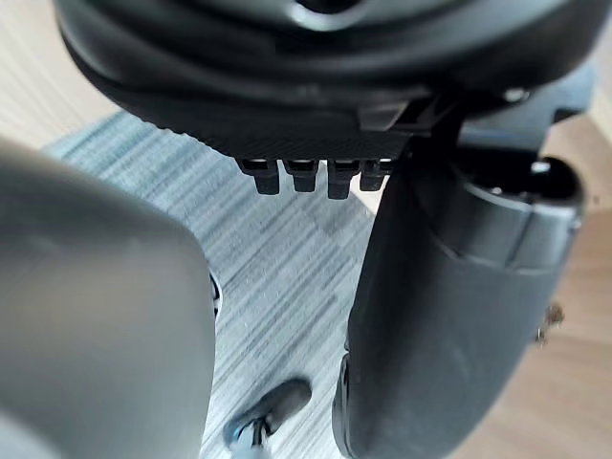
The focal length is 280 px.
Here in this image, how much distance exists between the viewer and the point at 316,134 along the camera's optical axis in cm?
6.1

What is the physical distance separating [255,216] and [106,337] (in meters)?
0.544

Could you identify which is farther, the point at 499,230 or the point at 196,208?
the point at 196,208

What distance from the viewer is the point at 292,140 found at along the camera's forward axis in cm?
6.7

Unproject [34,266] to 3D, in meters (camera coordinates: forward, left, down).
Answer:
(0.064, 0.064, 0.005)

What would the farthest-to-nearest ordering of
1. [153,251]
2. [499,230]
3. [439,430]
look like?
[153,251] > [439,430] > [499,230]

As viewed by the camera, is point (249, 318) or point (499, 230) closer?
point (499, 230)

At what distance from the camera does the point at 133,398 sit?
0.072 m

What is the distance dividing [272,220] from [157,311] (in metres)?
0.526

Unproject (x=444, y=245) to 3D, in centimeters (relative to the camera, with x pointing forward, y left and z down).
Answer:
(4.6, -2.0, 0.0)

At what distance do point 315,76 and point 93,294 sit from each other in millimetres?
73

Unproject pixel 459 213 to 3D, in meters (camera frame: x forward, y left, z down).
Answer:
(0.043, -0.021, -0.004)

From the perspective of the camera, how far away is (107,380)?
0.065 metres

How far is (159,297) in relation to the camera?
9.6cm

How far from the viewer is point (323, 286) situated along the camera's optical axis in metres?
0.630

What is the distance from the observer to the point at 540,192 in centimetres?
4.2

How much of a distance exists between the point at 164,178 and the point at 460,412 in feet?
2.036

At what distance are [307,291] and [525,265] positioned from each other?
0.586m

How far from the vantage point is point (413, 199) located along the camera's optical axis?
0.049m

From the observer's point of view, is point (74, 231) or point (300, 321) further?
point (300, 321)

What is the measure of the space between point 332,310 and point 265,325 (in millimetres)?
148

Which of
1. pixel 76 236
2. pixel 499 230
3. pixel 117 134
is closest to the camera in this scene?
pixel 499 230

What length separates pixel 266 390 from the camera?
0.580 meters
